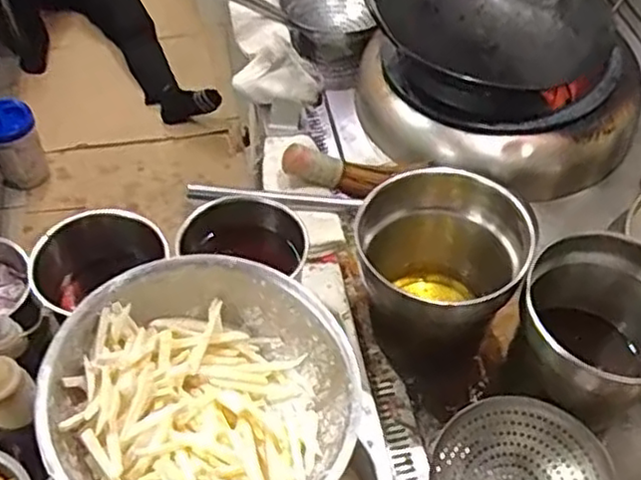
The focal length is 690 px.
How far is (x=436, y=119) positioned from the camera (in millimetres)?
1317

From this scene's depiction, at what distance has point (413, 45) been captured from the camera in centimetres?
129.5

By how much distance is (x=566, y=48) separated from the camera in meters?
1.32

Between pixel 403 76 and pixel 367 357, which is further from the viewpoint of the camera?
pixel 403 76

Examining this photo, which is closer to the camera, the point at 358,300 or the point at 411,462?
the point at 411,462

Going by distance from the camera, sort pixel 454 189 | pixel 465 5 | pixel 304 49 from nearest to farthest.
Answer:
pixel 454 189 < pixel 465 5 < pixel 304 49

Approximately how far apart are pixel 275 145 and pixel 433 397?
503 mm

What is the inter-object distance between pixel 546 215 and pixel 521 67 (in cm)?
28.3

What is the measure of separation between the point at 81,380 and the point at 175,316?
12.6cm

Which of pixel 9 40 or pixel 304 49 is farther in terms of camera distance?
pixel 9 40

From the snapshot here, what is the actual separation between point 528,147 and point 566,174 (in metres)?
0.09

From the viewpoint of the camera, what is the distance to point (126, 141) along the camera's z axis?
237.9 centimetres

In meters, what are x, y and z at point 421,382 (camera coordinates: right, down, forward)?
(0.156, 0.222, 1.050)

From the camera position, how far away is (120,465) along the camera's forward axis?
0.64 m

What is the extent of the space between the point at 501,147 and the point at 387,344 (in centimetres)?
42.0

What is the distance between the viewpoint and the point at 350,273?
3.727 feet

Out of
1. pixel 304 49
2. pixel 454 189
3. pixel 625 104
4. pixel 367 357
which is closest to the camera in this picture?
pixel 454 189

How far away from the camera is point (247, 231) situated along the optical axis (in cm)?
101.5

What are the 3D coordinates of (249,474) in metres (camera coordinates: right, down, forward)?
(-0.069, 0.231, 0.663)

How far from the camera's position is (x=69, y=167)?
2287 millimetres

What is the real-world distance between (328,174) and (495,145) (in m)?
0.32

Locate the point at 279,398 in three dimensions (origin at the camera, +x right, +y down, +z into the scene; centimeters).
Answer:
(-4.5, 17.6, 75.1)

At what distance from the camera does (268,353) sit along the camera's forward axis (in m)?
0.77
